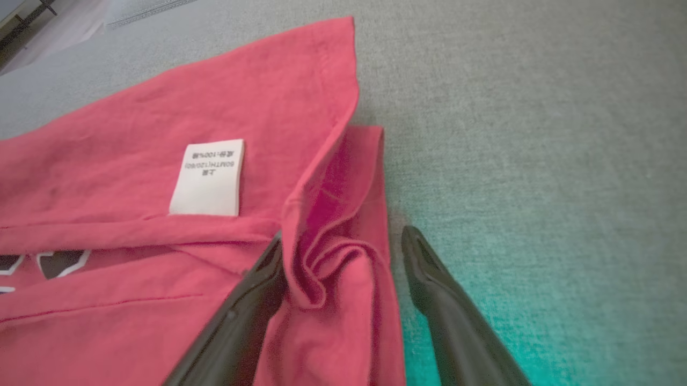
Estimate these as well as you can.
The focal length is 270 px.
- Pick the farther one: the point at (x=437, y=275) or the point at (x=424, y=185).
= point at (x=424, y=185)
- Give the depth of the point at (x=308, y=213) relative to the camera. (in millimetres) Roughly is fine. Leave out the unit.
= 100
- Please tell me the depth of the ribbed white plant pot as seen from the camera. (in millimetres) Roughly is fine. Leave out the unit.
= Not in view
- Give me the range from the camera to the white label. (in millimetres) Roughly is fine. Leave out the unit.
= 111
